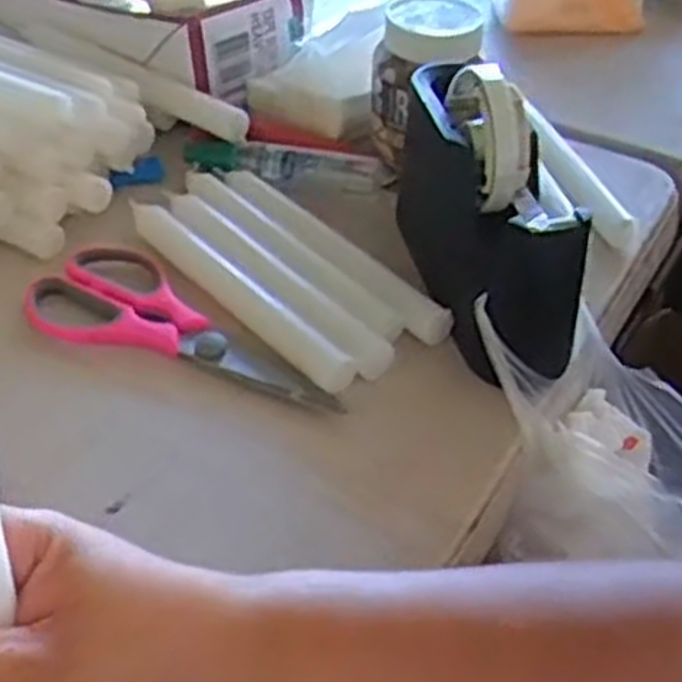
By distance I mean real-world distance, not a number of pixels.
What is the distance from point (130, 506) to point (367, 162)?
0.31 metres

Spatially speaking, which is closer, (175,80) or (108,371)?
(108,371)

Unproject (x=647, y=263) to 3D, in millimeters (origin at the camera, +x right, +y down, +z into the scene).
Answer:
(206, -52, 661)

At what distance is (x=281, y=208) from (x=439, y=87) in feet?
0.41

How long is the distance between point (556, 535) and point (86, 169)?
1.211 ft

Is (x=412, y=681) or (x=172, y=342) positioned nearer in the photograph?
(x=412, y=681)

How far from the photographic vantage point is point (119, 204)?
65.7 cm

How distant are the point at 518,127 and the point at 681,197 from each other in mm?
259

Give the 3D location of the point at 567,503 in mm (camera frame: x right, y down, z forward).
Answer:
(122, 87, 533)

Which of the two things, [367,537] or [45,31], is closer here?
[367,537]

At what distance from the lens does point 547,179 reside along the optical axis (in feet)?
2.24

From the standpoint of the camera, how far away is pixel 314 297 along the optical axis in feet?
1.88

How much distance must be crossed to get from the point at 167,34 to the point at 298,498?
0.39 m

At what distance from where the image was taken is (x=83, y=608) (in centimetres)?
31.0

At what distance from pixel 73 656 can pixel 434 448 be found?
0.814 ft

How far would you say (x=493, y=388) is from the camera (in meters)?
0.54

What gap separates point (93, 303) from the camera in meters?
0.59

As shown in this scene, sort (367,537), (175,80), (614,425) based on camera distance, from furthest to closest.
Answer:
(175,80) → (614,425) → (367,537)

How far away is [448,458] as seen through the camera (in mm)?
512

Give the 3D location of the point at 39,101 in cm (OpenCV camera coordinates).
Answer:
(-17.6, -14.1, 60.0)

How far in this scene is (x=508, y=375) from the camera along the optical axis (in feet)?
1.74

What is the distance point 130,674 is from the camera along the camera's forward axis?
1.036 feet

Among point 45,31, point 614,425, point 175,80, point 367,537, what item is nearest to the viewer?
point 367,537
